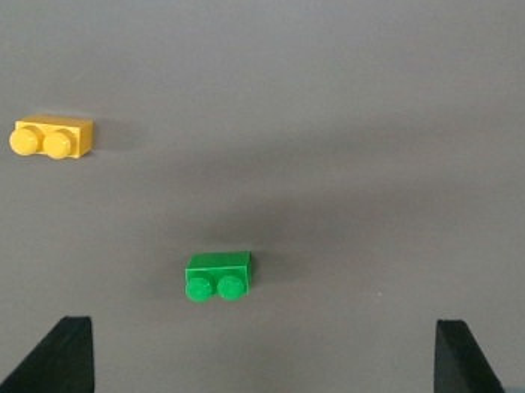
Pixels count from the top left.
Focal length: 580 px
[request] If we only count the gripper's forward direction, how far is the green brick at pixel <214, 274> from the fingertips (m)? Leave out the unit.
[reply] 0.413
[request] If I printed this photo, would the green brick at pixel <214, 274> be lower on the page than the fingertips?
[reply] no
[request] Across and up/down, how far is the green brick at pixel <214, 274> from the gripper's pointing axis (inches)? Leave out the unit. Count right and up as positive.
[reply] (-3.2, -5.5)
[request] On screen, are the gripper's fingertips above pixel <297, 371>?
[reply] yes
